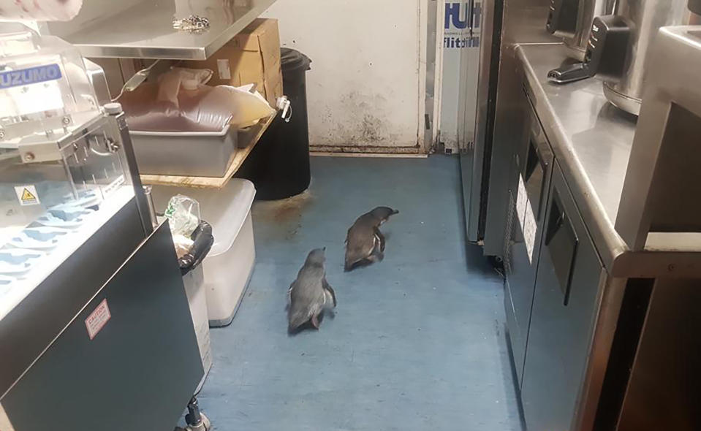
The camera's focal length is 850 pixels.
### Does the black trash bin seen at [284, 139] lie farther from the camera than the white plastic cooler seen at [226, 243]? Yes or no?
Yes.

### How far is the clear plastic bag seen at [179, 103] from where the picture was taken in m?
2.75 m.

### Quick one: depth of the white chest cooler lid seen at [216, 208] in m?
2.97 m.

